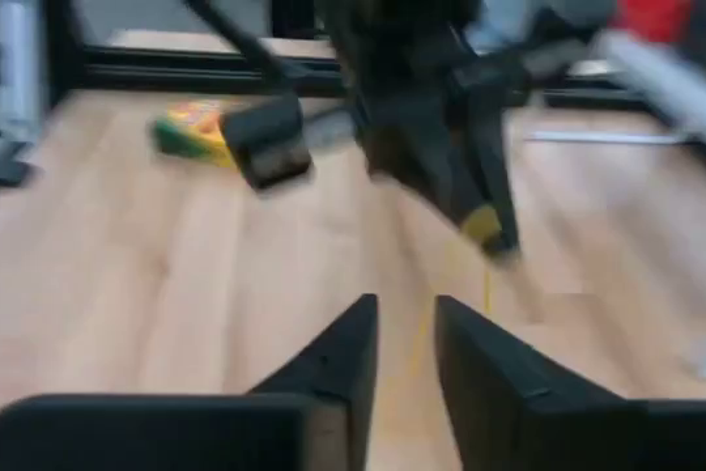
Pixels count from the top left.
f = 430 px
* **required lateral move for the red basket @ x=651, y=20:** right
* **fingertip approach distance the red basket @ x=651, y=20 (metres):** 0.294
